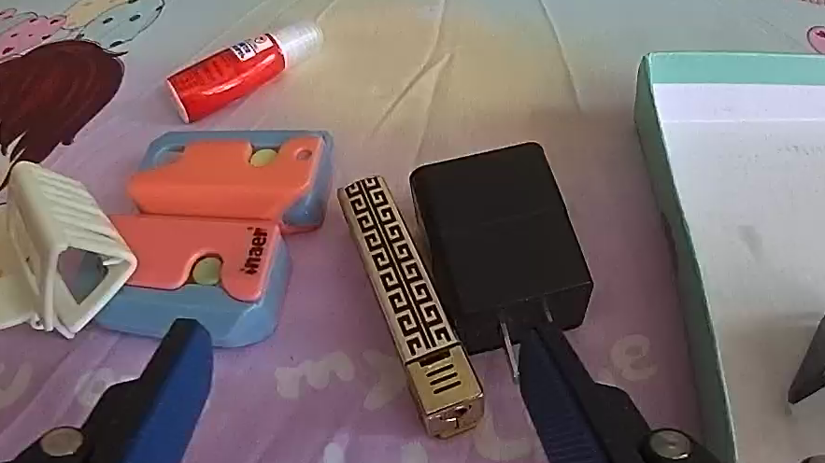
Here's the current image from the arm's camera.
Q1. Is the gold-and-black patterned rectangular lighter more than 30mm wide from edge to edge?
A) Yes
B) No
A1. B)

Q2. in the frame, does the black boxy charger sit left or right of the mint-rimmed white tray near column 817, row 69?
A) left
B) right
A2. A)

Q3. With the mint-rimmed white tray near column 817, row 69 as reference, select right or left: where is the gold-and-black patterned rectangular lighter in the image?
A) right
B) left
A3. B)

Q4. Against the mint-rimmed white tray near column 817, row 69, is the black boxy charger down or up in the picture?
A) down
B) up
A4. A)

